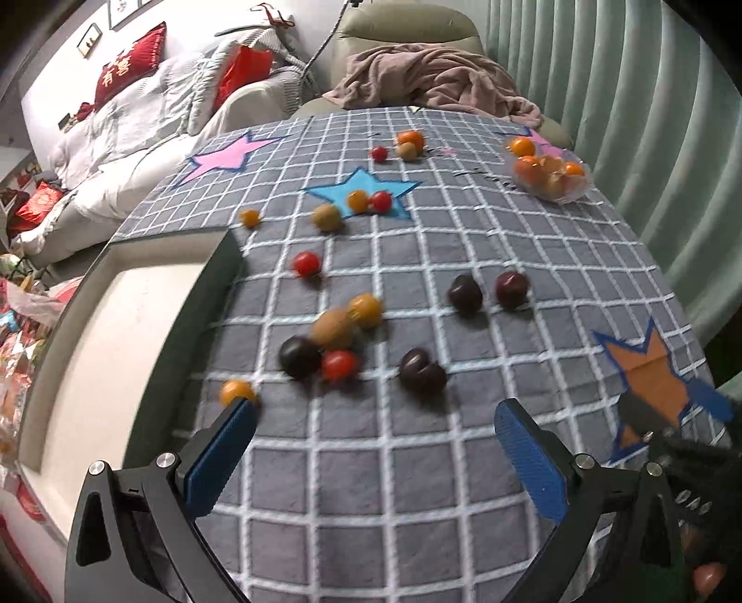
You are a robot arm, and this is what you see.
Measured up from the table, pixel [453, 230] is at 0.0in.
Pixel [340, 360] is 0.6in above the table.
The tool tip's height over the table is 1.2in.
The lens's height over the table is 6.1in.
